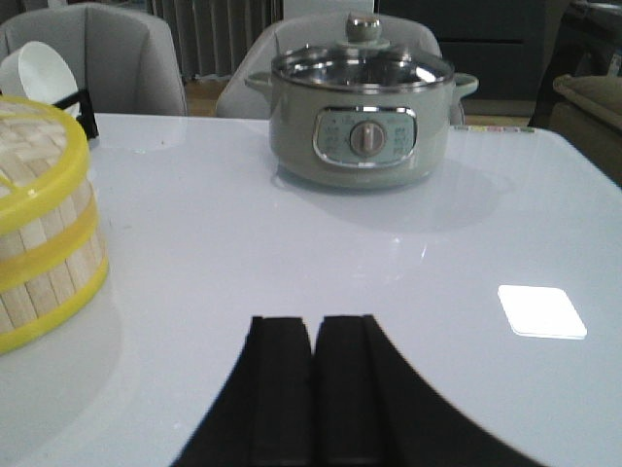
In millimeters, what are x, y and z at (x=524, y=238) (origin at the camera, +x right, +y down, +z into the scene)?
(239, 18, 533)

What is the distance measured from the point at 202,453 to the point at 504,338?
37.6cm

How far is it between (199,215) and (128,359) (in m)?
0.23

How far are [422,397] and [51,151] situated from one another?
37.6 cm

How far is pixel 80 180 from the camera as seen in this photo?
0.38 metres

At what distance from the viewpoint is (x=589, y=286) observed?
459 mm

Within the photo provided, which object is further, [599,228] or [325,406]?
[599,228]

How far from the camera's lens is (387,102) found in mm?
544

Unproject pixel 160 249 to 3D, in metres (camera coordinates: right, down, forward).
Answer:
(-0.155, 0.029, 0.504)

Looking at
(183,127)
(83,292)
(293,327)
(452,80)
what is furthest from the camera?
(183,127)

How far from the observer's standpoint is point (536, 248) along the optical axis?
516 millimetres

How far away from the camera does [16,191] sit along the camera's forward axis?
33.2cm

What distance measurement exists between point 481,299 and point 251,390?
1.291ft

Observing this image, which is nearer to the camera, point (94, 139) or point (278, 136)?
point (278, 136)

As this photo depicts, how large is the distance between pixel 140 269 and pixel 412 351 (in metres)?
0.27

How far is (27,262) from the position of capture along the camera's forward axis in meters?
0.36

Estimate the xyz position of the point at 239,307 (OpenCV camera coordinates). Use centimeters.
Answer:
(-6.0, 7.6, 42.3)

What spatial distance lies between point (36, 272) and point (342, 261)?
269 millimetres

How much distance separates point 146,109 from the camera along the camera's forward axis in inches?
38.08

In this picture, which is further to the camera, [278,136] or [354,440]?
[278,136]

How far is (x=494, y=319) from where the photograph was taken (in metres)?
0.41

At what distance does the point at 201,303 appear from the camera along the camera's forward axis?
0.43 metres

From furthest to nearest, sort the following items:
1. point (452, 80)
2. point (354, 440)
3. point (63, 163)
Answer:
point (452, 80), point (63, 163), point (354, 440)
